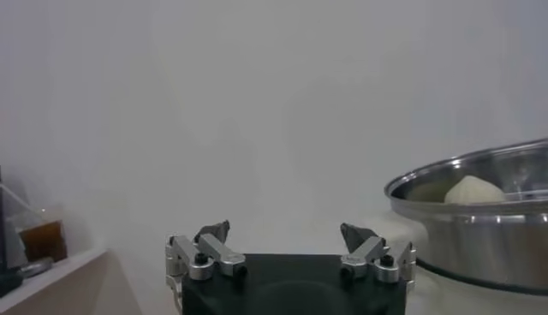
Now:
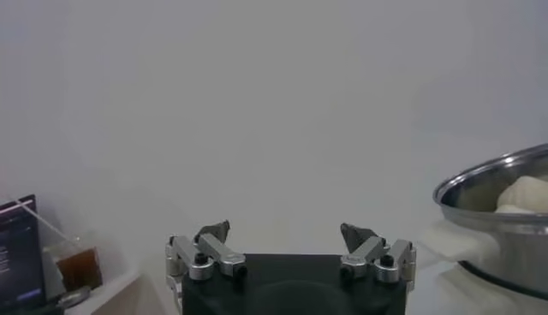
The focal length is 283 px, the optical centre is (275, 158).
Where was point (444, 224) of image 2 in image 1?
[388, 214]
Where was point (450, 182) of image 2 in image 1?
[403, 178]
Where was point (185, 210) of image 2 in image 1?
[155, 190]
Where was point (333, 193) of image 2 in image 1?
[301, 183]
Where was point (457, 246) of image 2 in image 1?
[393, 233]
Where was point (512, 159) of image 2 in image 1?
[459, 161]
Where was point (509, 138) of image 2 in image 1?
[469, 143]
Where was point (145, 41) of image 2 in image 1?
[126, 17]
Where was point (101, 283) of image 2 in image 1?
[65, 256]
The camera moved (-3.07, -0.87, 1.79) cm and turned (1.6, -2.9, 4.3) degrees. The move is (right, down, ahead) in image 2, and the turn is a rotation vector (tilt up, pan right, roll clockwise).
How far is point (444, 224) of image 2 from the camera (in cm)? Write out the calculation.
In image 1: (388, 214)
Lens distortion: small
With the camera's turn undone = (388, 214) rotated by (-1.6, 2.9, -4.3) degrees = (410, 214)
Parallax in x = 410 - 444 = -34 px
Pixels from centre = 410 - 275 = 135 px
Depth = (focal length * move right - pixels from centre * move ahead) / parallax = (283 * (-3.07) - 135 * 1.79) / (-34) = (-868.81 - 241.65) / (-34) = -1110.46 / (-34) = 32.7 cm
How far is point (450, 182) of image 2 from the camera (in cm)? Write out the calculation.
In image 1: (403, 178)
Lens distortion: small
With the camera's turn undone = (403, 178) rotated by (-1.6, 2.9, -4.3) degrees = (422, 176)
Parallax in x = 422 - 450 = -28 px
Pixels from centre = 422 - 275 = 147 px
Depth = (focal length * move right - pixels from centre * move ahead) / parallax = (283 * (-3.07) - 147 * 1.79) / (-28) = (-868.81 - 263.13) / (-28) = -1131.94 / (-28) = 40.4 cm
